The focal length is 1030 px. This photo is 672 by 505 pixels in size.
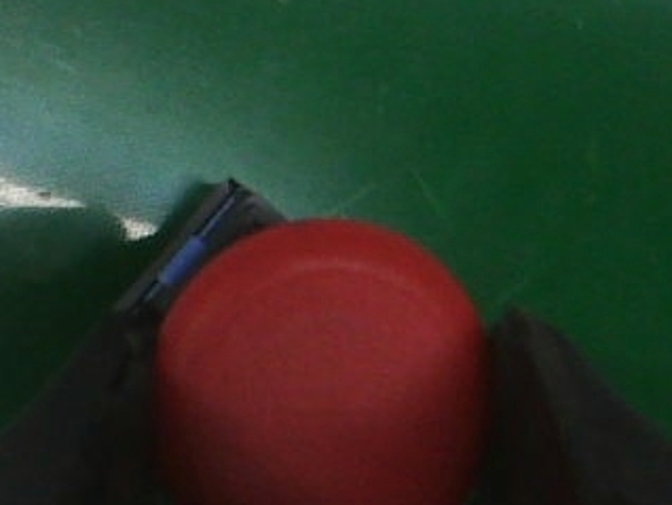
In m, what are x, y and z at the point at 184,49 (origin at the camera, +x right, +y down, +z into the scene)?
(-0.027, -0.037, 0.185)

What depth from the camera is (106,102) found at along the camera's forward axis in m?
0.181

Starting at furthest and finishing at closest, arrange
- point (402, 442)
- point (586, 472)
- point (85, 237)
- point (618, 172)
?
point (618, 172) > point (85, 237) > point (402, 442) > point (586, 472)

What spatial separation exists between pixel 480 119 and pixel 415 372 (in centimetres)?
9.4

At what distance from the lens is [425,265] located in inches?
4.78

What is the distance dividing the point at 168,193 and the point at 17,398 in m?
0.043

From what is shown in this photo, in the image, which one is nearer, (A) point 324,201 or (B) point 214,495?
(B) point 214,495

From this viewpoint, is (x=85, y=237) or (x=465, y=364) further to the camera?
(x=85, y=237)

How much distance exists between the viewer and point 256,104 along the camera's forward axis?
188 millimetres

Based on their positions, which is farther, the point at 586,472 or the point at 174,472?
the point at 174,472

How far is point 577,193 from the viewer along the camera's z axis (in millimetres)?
205

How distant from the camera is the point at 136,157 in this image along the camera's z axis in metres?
0.183

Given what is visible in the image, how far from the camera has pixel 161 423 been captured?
11.8cm

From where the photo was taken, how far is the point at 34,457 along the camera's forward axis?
3.48 inches

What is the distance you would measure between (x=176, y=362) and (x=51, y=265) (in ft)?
0.233

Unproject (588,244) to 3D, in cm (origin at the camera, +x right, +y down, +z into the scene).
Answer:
(5.0, -0.2, 20.5)

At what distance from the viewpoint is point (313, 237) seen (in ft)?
0.393

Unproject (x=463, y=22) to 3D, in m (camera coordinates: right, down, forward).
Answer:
(0.025, -0.045, 0.198)

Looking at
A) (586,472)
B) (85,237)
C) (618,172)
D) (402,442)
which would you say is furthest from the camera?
(618,172)

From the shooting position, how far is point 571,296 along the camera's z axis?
0.204 m

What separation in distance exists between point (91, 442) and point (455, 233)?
118mm
